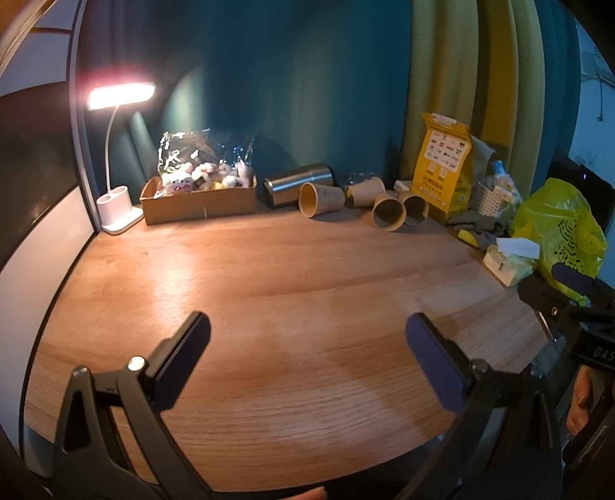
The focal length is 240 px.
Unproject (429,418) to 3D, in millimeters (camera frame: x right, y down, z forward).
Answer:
(133, 183, 182)

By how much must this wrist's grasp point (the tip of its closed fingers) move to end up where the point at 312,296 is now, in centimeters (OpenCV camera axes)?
(0.8, 3.0, 19.6)

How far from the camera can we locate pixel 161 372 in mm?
64

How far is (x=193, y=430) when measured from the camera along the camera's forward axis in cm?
16.1

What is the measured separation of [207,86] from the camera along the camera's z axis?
38.7 cm

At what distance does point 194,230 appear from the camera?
1.413ft

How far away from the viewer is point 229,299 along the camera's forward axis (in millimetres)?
307

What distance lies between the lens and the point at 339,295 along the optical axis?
33.2cm

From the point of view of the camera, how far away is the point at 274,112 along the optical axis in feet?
1.614

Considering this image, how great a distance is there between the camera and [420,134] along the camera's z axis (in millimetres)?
569

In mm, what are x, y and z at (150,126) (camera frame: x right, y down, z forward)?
(-349, -275, 386)

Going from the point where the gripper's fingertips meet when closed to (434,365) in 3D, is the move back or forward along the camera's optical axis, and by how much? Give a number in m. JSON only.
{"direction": "back", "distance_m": 0.052}

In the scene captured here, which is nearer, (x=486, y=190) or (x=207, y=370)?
(x=207, y=370)

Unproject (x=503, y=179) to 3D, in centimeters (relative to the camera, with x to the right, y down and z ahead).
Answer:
(50.2, -18.1, 42.5)

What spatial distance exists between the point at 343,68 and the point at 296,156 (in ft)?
0.871

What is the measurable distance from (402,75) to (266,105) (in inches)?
14.91

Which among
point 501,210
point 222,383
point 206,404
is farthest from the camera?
point 501,210

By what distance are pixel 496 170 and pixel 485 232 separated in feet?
0.633

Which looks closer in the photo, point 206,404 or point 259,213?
point 206,404

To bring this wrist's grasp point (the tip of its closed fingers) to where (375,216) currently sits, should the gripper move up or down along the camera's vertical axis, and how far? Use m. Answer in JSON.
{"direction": "up", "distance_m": 0.107}

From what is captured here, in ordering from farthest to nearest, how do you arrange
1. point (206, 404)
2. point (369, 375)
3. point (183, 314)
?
point (183, 314) > point (369, 375) > point (206, 404)

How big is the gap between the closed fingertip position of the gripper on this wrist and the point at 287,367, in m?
0.143

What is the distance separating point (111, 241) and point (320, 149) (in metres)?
0.548

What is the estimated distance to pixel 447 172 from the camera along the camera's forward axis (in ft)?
1.525

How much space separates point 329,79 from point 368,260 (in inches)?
16.90

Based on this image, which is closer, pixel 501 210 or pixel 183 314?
pixel 183 314

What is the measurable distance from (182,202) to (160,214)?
0.061 metres
